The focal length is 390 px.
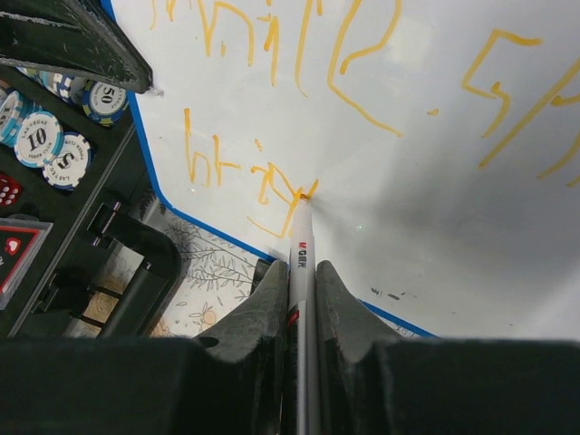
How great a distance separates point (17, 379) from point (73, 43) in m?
0.194

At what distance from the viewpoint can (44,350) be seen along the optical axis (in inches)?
1.35

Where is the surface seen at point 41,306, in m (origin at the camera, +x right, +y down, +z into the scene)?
(-0.161, 0.058, 0.258)

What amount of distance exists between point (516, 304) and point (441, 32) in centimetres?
11.7

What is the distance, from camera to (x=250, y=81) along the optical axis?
0.513ft

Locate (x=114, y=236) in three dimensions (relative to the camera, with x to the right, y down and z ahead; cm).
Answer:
(-11.7, 1.2, 26.5)

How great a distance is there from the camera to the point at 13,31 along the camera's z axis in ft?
0.619

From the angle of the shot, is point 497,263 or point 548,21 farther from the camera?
point 497,263

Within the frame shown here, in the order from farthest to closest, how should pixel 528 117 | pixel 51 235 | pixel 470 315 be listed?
pixel 51 235 > pixel 470 315 > pixel 528 117

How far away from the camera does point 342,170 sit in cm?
16.3

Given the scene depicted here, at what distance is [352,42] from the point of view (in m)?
0.124

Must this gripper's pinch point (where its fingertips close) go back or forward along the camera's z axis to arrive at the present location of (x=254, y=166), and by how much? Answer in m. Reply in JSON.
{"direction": "forward", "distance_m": 0.043}

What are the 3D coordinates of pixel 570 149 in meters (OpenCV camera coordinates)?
(0.081, -0.020, 0.110)

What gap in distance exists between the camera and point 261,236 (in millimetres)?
234

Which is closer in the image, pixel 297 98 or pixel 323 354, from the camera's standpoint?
pixel 323 354

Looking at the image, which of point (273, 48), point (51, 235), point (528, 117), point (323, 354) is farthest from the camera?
point (51, 235)

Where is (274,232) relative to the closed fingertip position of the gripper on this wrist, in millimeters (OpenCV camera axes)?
(-14, -12, 74)

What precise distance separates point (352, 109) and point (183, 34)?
7.6cm

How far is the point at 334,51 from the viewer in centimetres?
12.9

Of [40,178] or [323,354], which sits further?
[40,178]

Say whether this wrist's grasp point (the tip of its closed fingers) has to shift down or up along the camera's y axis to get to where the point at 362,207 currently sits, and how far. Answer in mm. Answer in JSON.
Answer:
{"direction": "up", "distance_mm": 24}

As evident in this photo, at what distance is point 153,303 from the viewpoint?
27.9cm

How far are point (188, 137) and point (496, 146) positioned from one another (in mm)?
143

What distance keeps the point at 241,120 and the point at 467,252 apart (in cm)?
11.1

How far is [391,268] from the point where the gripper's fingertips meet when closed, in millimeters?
61

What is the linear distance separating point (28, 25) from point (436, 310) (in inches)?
9.27

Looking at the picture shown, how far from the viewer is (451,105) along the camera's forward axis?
0.120 meters
